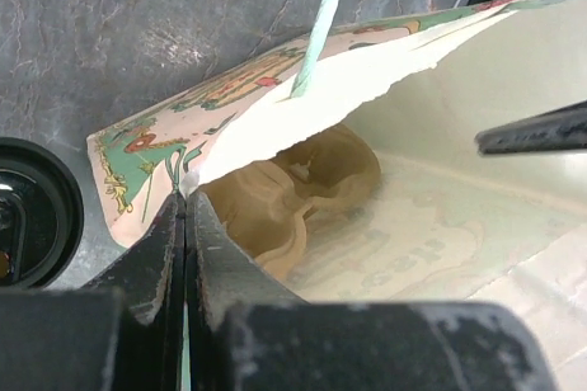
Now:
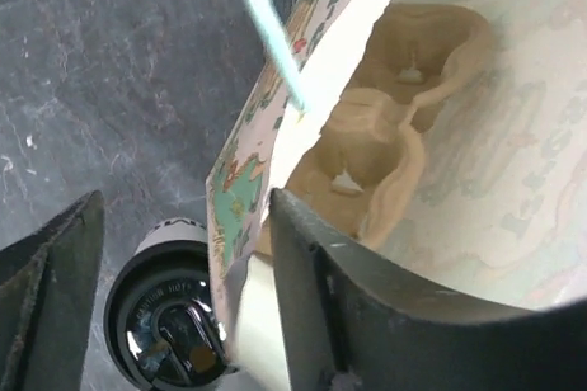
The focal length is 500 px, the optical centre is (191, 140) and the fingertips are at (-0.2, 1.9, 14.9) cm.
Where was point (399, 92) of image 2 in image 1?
[297, 184]
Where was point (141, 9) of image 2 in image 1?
out of view
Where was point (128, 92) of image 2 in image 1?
[79, 17]
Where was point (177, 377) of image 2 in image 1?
out of view
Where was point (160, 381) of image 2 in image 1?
out of view
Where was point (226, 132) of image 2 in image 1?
[133, 110]
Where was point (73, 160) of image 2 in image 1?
out of view
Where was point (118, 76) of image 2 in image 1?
out of view
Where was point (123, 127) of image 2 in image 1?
[53, 42]
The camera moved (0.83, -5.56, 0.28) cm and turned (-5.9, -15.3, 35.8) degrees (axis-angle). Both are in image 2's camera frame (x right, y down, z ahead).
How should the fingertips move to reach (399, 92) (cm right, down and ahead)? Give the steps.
Match in image 1: (297, 184)
Lens distortion: small
Corrected for the turn = (297, 184) rotated by (5.9, 15.3, -35.8) degrees = (430, 16)
Shift in y = 16 − 92 = -76 px
Pixels from centre = 16 − 140 = -124 px
Depth = (focal length × move down − pixels from centre × move ahead) / shift = (500 × (-5.56) − (-124) × 0.28) / (-76) = (-2780 − (-34.72)) / (-76) = -2745.28 / (-76) = 36.1 cm
Right of the camera = (x − centre x) × depth / focal length = (399 − 191) × 36.1 / 500 = 15.0 cm
Down from the camera = (y − centre y) × depth / focal length = (92 − 140) × 36.1 / 500 = -3.5 cm
From the fingertips = (right, down, depth) − fingertips = (15.0, -3.5, 36.1) − (-0.2, 1.9, 14.9) = (15.2, -5.4, 21.2) cm
Between the fingers? no
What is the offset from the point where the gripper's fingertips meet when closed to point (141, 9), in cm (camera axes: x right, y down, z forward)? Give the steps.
Match in image 1: out of view, so can't triangulate
Depth ≈ 36.7 cm
Right of the camera = (x − centre x) × depth / focal length = (141 − 191) × 36.7 / 500 = -3.7 cm
Down from the camera = (y − centre y) × depth / focal length = (9 − 140) × 36.7 / 500 = -9.6 cm
From the fingertips = (right, down, depth) − fingertips = (-3.7, -9.6, 36.7) − (-0.2, 1.9, 14.9) = (-3.5, -11.5, 21.8) cm
Between the fingers? no
